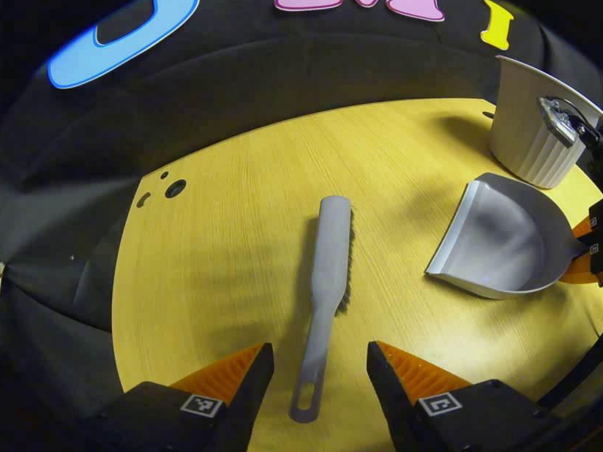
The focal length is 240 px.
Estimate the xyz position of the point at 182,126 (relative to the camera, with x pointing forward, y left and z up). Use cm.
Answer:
(42.0, 26.0, 24.7)

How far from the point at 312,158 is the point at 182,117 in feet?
0.977

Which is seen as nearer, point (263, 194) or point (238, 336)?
point (238, 336)

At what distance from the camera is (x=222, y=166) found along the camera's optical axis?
0.445 metres

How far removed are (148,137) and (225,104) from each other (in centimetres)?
18.6

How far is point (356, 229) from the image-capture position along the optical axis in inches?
11.82

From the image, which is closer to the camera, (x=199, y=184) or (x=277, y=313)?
(x=277, y=313)

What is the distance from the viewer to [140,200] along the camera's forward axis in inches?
17.60

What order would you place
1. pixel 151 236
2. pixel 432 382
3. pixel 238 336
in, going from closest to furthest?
pixel 432 382, pixel 238 336, pixel 151 236

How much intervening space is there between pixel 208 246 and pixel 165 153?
0.327 m

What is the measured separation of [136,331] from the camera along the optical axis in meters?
0.256

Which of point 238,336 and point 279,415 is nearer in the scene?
point 279,415

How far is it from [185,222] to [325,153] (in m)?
0.283

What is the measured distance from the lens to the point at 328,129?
46.2 centimetres

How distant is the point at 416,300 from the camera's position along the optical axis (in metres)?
0.226

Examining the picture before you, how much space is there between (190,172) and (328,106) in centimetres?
36.0

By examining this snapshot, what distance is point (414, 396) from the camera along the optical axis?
66 millimetres

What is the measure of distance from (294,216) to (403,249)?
0.517ft

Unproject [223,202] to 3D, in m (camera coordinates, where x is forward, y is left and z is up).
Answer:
(0.378, 0.132, 0.045)

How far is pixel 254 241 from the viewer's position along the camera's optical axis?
0.317 metres

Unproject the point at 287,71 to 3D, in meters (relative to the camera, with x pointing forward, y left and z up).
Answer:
(0.374, 0.035, 0.355)

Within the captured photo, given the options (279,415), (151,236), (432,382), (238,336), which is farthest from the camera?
(151,236)

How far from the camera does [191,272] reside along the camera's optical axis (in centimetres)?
30.4
